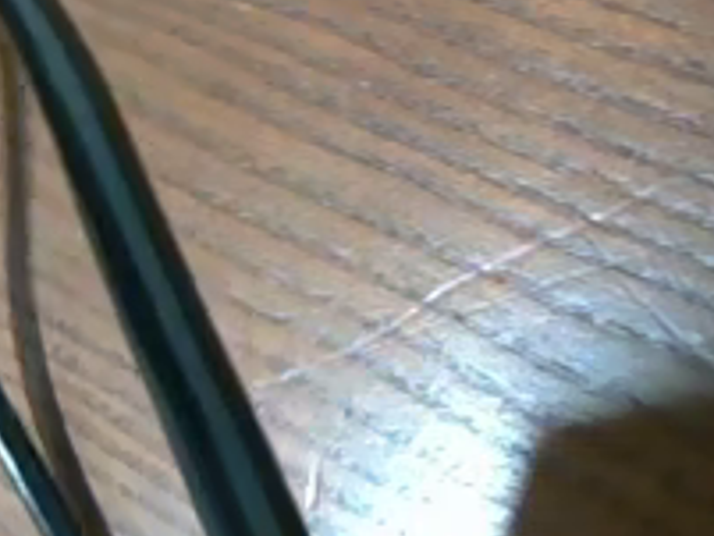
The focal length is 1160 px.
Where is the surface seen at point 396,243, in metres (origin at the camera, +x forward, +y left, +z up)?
(0.116, -0.004, 0.003)

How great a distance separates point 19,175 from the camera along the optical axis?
14.2 cm

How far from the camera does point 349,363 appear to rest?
0.120m

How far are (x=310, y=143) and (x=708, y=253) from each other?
0.139ft

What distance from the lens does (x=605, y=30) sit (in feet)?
0.344

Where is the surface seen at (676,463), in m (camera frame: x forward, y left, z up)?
(0.103, -0.029, -0.018)

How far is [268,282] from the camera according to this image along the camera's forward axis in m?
0.124

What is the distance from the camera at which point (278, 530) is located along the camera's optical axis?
0.232 feet

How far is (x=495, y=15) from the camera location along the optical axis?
11.0 centimetres

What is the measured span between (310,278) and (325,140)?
0.57 inches

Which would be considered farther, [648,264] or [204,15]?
[204,15]

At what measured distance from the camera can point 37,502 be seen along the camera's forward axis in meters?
0.139

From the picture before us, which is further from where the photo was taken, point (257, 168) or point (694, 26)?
point (257, 168)

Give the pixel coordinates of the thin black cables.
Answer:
(101, 165)

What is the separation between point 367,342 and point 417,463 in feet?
0.043

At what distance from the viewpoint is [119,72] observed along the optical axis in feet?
0.438

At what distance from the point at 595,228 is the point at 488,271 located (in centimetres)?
1.1
